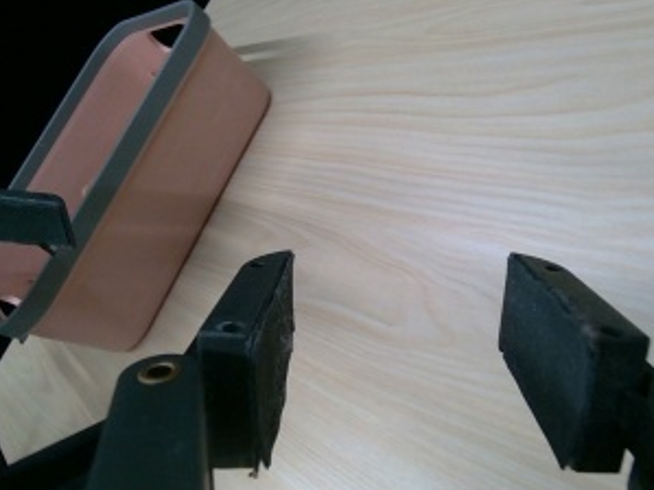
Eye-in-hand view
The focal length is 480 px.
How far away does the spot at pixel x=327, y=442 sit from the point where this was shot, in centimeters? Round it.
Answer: It's about 23 cm away.
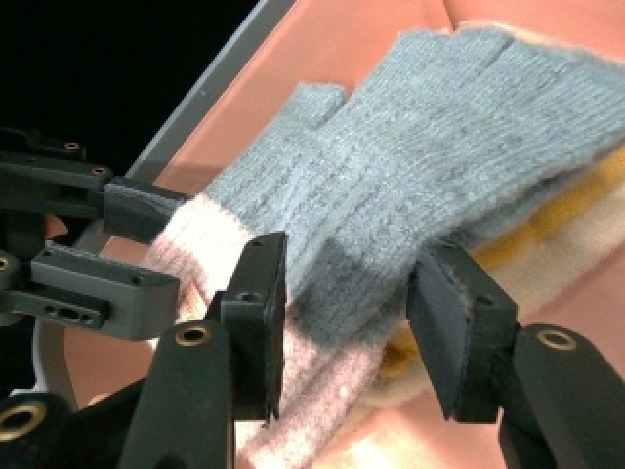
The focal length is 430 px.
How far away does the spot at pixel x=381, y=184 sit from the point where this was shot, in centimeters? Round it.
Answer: It's about 13 cm away.
